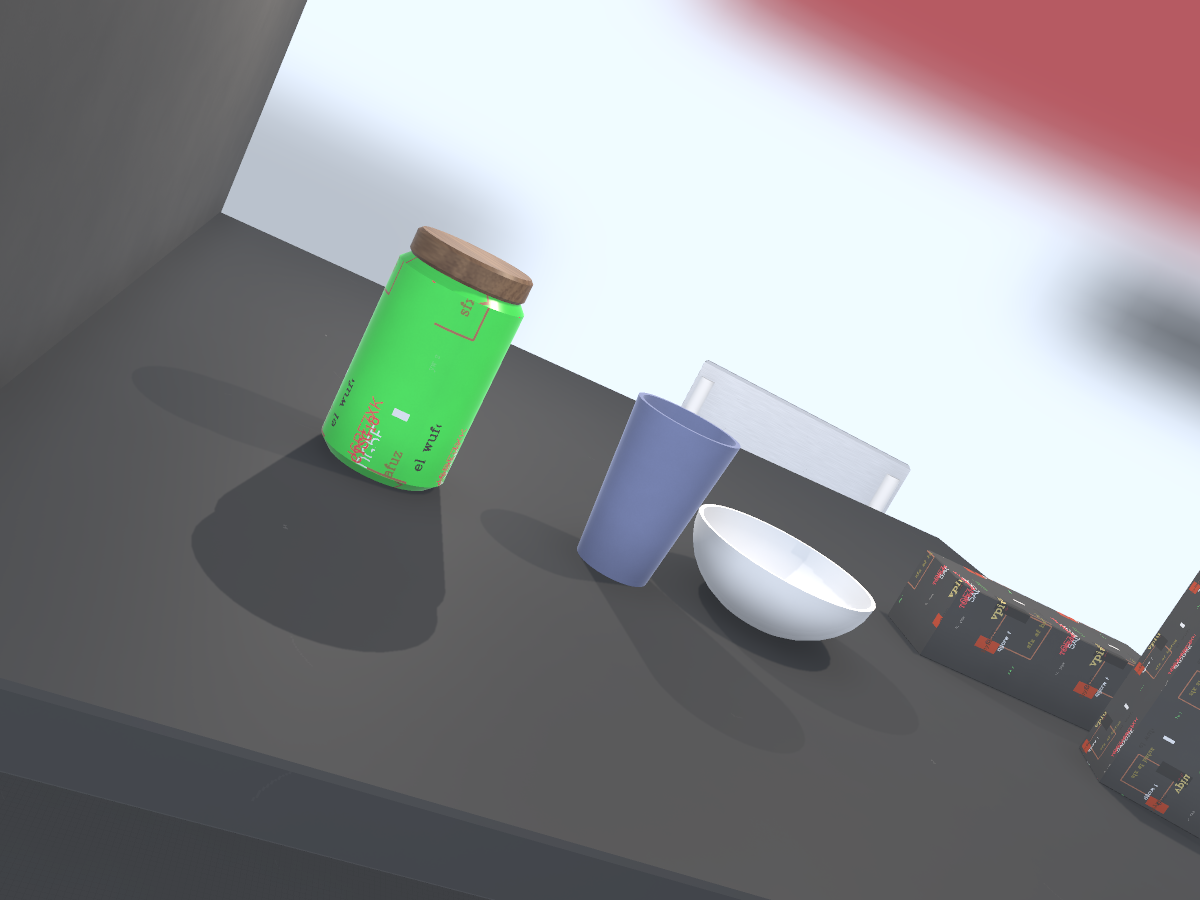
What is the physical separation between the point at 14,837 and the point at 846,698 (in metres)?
1.15

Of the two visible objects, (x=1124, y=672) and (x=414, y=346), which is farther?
(x=1124, y=672)

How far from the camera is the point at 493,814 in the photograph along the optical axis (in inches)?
13.49

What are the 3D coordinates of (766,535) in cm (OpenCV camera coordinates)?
(11.9, 6.1, 73.8)

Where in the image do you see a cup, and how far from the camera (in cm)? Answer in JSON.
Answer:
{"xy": [653, 488], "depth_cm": 59.4}

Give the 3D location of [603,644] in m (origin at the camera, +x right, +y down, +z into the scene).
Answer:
(0.002, 0.098, 0.518)

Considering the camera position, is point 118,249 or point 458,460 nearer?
point 118,249

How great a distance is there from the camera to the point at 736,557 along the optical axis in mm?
627

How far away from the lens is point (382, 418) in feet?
1.84

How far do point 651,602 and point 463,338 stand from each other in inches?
7.51

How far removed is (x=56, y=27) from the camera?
0.33m

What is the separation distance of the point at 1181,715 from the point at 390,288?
58.4 centimetres

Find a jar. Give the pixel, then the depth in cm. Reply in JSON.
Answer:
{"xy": [426, 361], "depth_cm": 55.3}

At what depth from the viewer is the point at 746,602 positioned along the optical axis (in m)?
0.63

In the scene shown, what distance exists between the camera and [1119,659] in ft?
2.65

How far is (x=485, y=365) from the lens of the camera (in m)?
0.57

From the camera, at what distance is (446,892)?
1.56 meters

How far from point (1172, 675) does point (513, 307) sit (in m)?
0.50

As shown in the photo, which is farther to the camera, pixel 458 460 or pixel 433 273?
pixel 458 460
